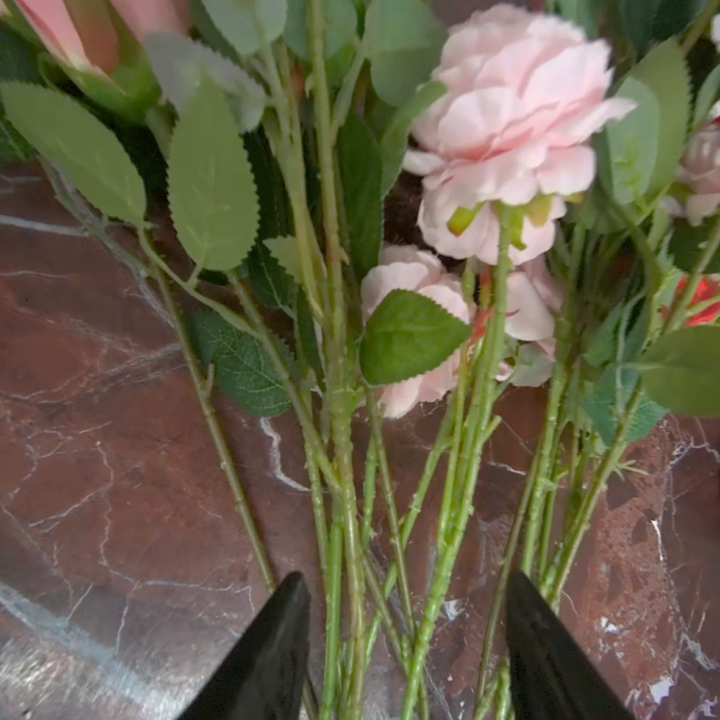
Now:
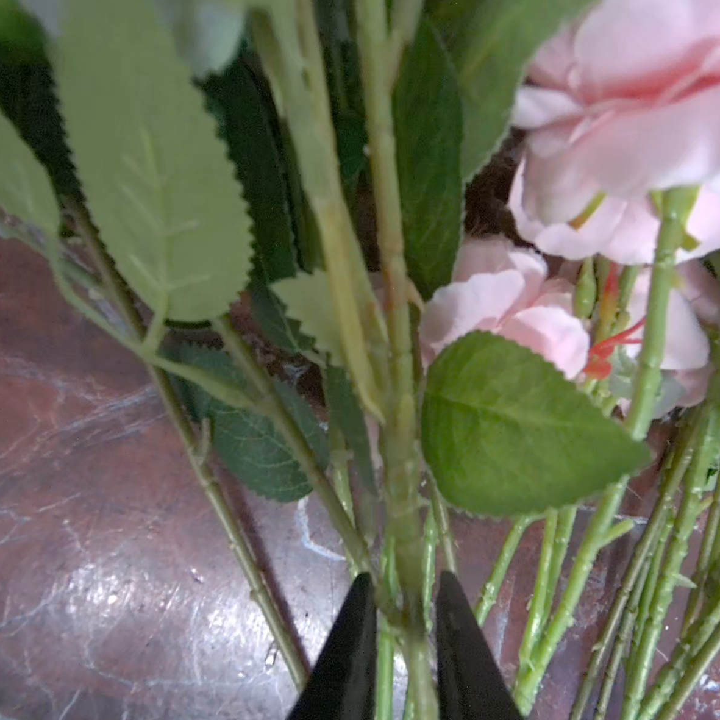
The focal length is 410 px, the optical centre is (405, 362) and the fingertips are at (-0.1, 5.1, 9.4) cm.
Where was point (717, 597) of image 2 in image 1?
[581, 505]
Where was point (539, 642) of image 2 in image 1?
[449, 530]
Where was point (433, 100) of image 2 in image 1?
[366, 159]
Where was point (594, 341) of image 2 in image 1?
[478, 314]
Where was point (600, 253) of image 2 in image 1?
[476, 256]
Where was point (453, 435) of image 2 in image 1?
[377, 348]
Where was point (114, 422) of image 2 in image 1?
[141, 370]
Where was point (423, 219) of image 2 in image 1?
[361, 228]
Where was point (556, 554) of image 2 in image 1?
[459, 465]
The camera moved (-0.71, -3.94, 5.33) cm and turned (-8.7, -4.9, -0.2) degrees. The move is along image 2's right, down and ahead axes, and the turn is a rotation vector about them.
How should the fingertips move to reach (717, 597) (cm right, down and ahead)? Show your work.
Match in image 1: (581, 505)
Lens distortion: small
Without the rotation = (581, 505) rotated by (8.7, 4.9, 0.2) degrees = (616, 443)
Disparity in y = 443 - 597 = -154 px
Pixels from centre = 443 - 362 = 81 px
Depth = (focal length * move down - pixels from centre * move ahead) / disparity = (410 * (-3.94) - 81 * 5.33) / (-154) = (-1615.4 - 431.73) / (-154) = -2047.13 / (-154) = 13.3 cm
Right of the camera ≈ 10.2 cm
Down from the camera ≈ 7.1 cm
Offset = (right, down, depth) - fingertips = (10.2, 7.1, 13.3) - (-0.1, 5.1, 9.4) = (10.3, 2.0, 3.9) cm
Is that point where the fingertips would close? no
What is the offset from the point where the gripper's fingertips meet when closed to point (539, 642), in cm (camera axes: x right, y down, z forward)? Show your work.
Match in image 1: (449, 530)
Lens distortion: small
Without the rotation = (449, 530) rotated by (8.7, 4.9, 0.2) degrees = (481, 463)
Disparity in y = 463 - 642 = -179 px
Pixels from centre = 463 - 362 = 101 px
Depth = (focal length * move down - pixels from centre * move ahead) / disparity = (410 * (-3.94) - 101 * 5.33) / (-179) = (-1615.4 - 538.33) / (-179) = -2153.73 / (-179) = 12.0 cm
Right of the camera ≈ 3.9 cm
Down from the camera ≈ 7.6 cm
Offset = (right, down, depth) - fingertips = (3.9, 7.6, 12.0) - (-0.1, 5.1, 9.4) = (4.0, 2.5, 2.6) cm
Is that point where the fingertips would close? no
